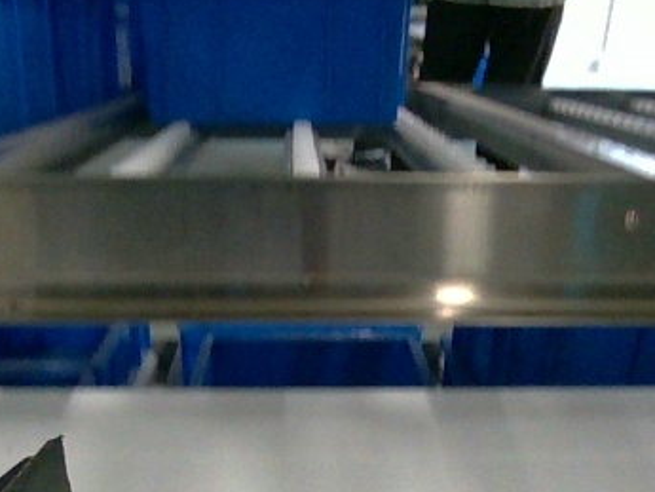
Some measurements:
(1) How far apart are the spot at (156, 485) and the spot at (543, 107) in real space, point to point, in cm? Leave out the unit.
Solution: 113.0
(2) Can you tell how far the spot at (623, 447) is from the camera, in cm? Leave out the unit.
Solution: 51.6
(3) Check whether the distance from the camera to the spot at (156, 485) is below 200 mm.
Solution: no
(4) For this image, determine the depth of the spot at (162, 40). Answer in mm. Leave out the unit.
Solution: 935
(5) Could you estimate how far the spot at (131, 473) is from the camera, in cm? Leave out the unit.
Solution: 47.2
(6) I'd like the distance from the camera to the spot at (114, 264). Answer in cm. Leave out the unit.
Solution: 47.8
